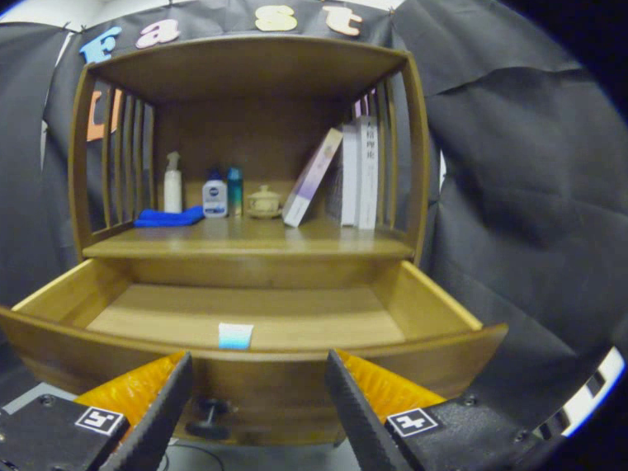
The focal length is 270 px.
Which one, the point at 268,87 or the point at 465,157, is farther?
the point at 465,157

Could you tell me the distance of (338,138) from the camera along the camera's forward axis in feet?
1.655

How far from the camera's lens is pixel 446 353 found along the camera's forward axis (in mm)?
170

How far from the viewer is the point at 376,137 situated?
50.2 cm

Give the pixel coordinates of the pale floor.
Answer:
[258,465]

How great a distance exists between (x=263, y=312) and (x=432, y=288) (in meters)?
0.251

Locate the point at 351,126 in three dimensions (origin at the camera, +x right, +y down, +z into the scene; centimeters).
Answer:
(8.9, -26.2, 51.5)

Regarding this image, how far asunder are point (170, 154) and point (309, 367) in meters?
0.656

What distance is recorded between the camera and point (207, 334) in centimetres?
31.4

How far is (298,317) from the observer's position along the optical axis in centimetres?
38.3

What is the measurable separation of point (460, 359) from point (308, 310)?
0.268 meters

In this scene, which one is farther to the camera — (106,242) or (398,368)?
(106,242)

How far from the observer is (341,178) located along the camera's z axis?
0.548 m

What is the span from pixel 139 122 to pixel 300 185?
1.400 ft

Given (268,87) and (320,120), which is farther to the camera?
(320,120)

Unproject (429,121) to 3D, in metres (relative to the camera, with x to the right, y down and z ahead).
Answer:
(0.499, -0.536, 0.923)

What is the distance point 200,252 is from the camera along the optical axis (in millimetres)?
338

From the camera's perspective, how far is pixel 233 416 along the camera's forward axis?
15.3 centimetres
